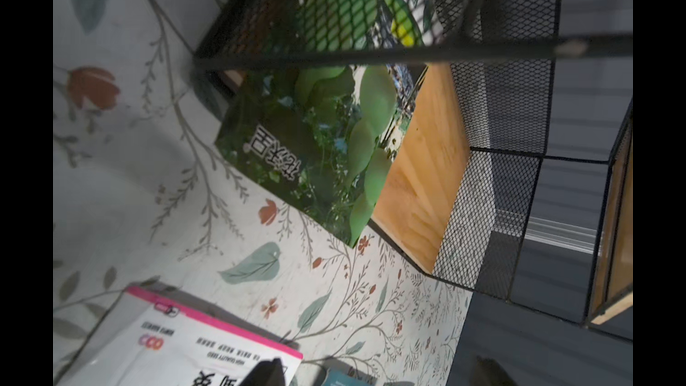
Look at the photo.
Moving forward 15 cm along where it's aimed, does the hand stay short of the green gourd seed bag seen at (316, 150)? No.
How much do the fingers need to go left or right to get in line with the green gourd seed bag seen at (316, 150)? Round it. 3 cm left.
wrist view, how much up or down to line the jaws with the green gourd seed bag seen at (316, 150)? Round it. 4 cm up.
